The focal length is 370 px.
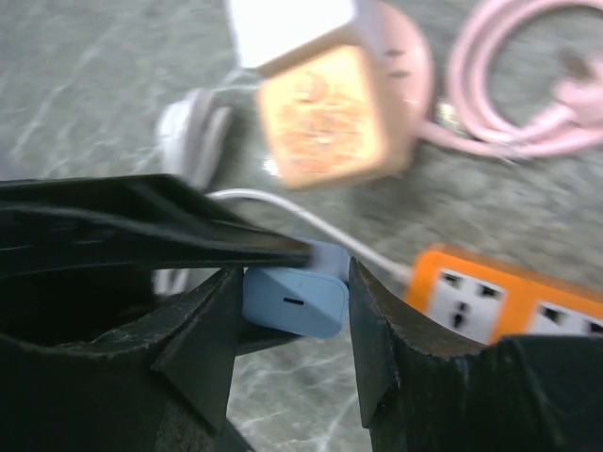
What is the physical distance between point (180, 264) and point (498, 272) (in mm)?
158

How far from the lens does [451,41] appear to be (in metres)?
0.221

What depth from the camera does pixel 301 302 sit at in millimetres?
144

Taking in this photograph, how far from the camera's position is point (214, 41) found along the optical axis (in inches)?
11.75

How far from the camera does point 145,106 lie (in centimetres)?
33.9

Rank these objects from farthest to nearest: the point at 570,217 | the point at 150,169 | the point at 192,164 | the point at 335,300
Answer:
the point at 150,169, the point at 192,164, the point at 570,217, the point at 335,300

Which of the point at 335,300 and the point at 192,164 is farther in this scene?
the point at 192,164

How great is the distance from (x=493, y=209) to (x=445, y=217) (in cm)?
2.8

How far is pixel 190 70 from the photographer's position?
312 mm

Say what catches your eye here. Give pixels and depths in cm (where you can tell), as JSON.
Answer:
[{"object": "orange power strip", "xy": [499, 297], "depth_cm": 19.3}, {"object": "white cable", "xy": [321, 224]}, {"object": "light blue plug", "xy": [292, 303], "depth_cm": 14.3}, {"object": "coiled pink cable", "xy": [464, 83]}]

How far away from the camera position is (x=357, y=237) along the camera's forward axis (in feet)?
0.844

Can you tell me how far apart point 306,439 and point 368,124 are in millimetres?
250

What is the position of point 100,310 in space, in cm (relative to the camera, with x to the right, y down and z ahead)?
(-8.6, 3.6, 15.1)

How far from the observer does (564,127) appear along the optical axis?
7.38 inches

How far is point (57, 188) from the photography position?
12.0 centimetres

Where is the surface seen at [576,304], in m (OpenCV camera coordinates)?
(0.131, 0.039, 0.179)

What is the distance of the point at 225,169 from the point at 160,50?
0.420 feet
